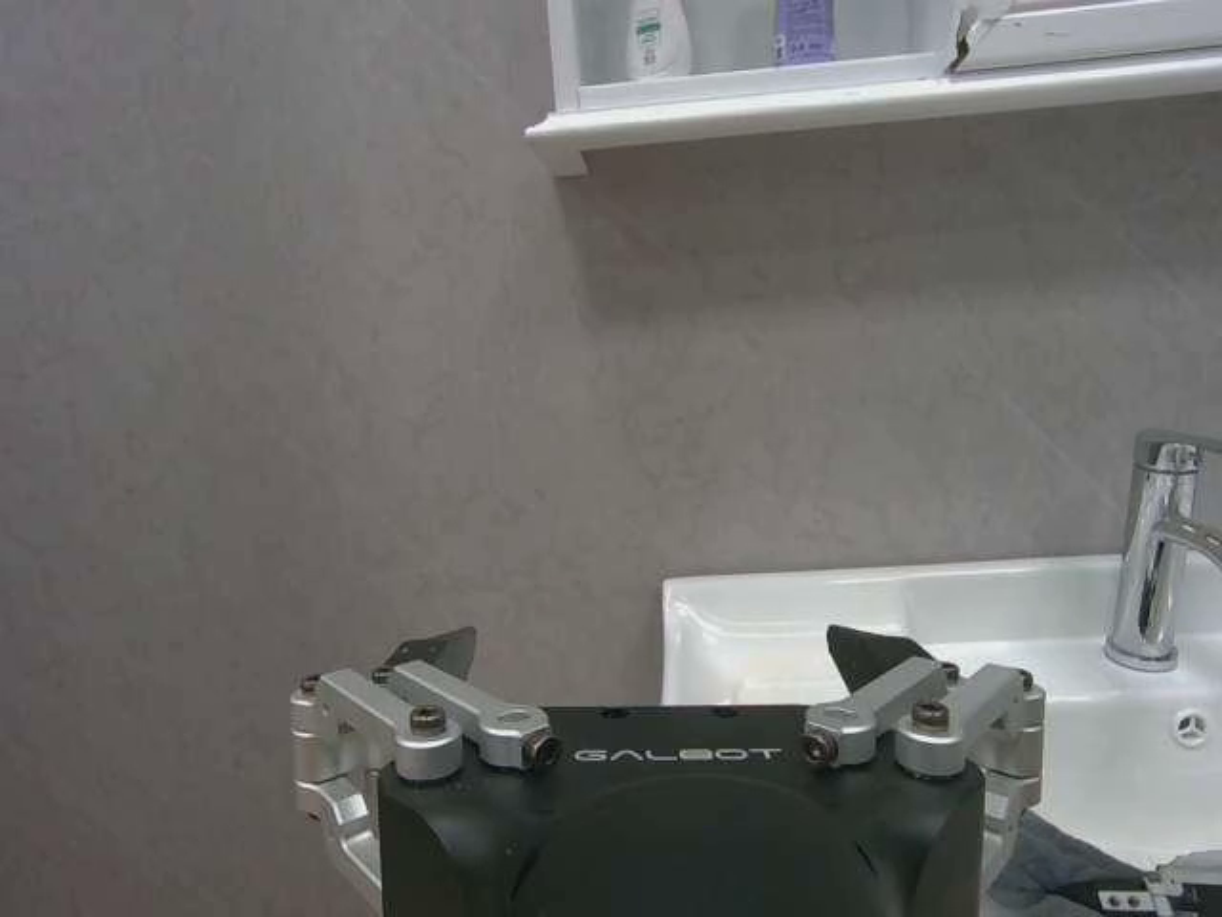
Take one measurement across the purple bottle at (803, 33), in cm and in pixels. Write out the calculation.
Real size ~ 4.1 cm
Edges: (776, 33), (833, 33)
Size in the image = 833 - 776 = 57 px
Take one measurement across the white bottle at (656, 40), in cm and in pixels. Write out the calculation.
Real size ~ 4.4 cm
Edges: (629, 40), (690, 40)
Size in the image = 690 - 629 = 61 px
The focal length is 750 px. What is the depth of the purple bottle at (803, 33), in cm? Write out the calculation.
Depth = focal length * real size / size in the image = 750 * 4.1 / 57 = 53.9 cm
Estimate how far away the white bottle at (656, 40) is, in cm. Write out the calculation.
Depth = focal length * real size / size in the image = 750 * 4.4 / 61 = 54.1 cm
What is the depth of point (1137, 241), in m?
0.622
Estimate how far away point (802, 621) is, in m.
0.667
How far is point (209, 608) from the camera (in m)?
0.745
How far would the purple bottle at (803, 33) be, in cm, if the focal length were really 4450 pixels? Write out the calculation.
Depth = focal length * real size / size in the image = 4450 * 4.1 / 57 = 320.1 cm
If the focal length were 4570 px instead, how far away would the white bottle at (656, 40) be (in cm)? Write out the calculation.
Depth = focal length * real size / size in the image = 4570 * 4.4 / 61 = 329.6 cm
